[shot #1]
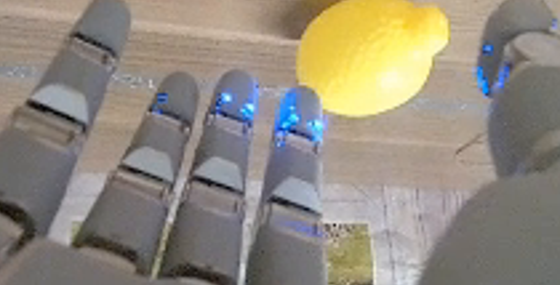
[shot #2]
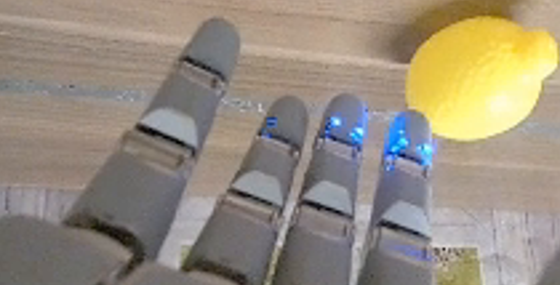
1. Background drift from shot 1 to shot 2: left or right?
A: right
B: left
A
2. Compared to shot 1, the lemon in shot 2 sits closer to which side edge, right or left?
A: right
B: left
A
